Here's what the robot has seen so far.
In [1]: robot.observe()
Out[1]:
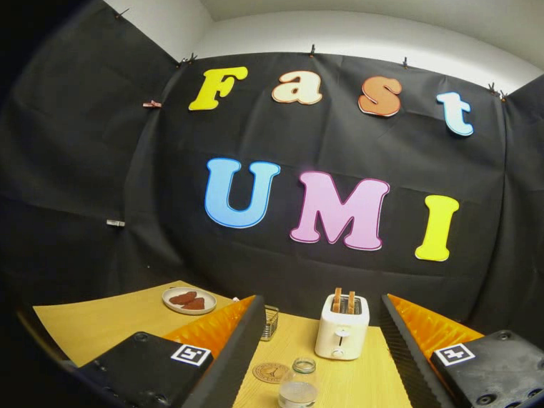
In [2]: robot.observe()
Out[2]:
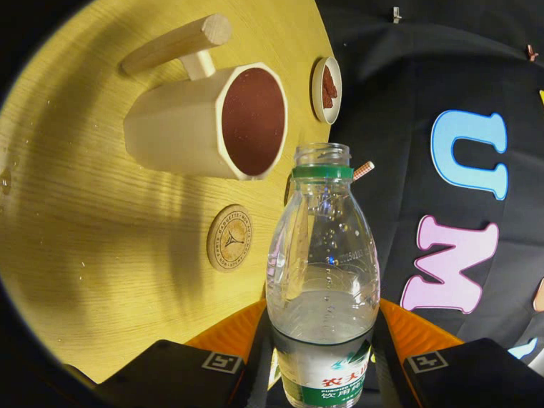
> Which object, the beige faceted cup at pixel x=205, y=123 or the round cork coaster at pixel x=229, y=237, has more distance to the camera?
the round cork coaster
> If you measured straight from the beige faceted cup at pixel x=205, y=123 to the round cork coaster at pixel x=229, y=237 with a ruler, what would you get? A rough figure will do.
0.20 m
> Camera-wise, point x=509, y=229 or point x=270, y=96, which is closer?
point x=270, y=96
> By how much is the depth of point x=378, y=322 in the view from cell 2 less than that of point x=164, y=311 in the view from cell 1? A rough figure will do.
0.55 m
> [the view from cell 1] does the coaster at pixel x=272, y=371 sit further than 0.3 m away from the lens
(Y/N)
Y
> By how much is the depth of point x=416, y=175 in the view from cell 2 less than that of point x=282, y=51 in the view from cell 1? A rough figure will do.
0.48 m
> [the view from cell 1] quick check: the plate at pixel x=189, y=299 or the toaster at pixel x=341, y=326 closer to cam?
the toaster
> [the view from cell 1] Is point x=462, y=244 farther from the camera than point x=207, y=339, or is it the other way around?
point x=462, y=244
